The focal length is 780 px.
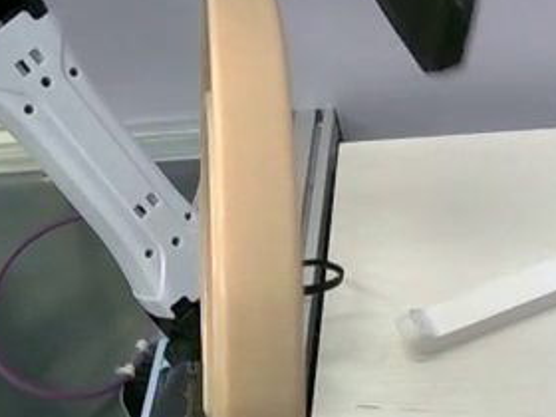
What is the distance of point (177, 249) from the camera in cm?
47.9

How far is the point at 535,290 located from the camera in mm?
597

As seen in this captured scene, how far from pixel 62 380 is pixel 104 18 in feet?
1.113

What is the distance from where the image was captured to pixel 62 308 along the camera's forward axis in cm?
70.6

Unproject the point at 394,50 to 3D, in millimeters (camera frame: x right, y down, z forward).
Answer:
(104, -142, 729)

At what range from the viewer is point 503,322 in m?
0.601

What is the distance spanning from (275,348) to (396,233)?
0.634 metres

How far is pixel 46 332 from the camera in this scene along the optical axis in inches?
27.26

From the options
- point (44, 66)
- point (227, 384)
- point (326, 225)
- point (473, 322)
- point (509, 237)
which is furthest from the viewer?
point (326, 225)

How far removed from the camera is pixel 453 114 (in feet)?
2.559

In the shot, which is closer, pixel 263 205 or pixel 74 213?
pixel 263 205

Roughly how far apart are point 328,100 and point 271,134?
73.3cm

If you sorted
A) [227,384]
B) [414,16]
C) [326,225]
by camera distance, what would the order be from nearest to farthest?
[227,384] → [414,16] → [326,225]

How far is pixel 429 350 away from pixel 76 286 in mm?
332

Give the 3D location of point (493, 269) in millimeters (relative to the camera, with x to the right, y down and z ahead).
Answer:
(174, 50, 638)

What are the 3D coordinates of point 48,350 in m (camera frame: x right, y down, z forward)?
(-0.205, 0.127, 0.678)

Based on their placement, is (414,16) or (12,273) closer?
(414,16)

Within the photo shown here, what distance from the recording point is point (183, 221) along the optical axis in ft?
1.586

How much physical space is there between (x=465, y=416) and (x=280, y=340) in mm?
540

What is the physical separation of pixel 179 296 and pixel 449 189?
316 millimetres

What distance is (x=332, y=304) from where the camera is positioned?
648 mm

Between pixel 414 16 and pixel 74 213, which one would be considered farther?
pixel 74 213

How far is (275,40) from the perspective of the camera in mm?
67
